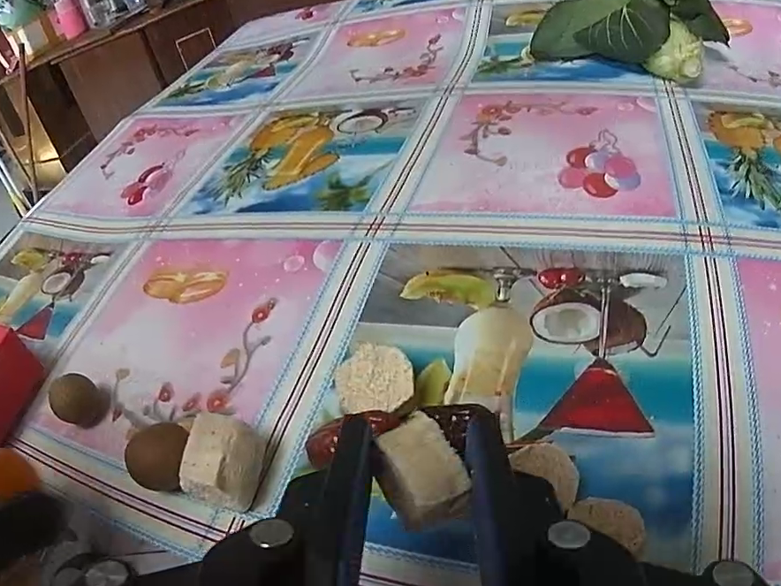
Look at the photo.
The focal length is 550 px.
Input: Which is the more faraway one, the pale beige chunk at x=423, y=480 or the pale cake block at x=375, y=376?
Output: The pale cake block.
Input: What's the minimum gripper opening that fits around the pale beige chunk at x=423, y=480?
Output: 18 mm.
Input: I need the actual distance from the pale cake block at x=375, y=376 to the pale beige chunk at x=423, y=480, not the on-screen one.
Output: 64 mm.
